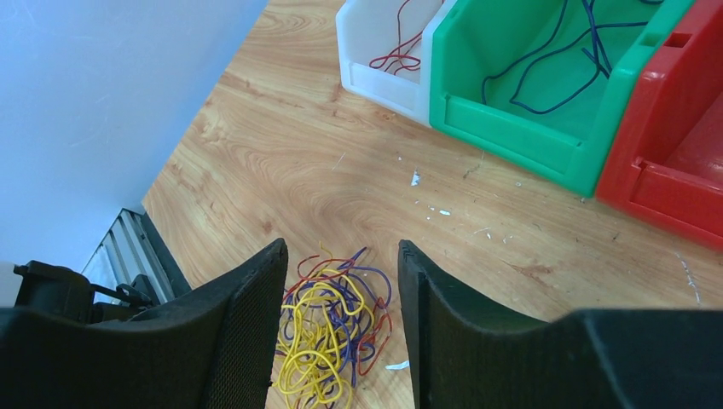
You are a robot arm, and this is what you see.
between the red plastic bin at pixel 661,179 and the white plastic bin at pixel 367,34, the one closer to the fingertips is the red plastic bin.
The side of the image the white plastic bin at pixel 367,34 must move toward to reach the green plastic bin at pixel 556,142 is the right.
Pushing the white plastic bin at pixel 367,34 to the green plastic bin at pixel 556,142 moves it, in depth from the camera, closer
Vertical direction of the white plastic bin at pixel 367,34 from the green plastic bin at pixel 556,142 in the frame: up
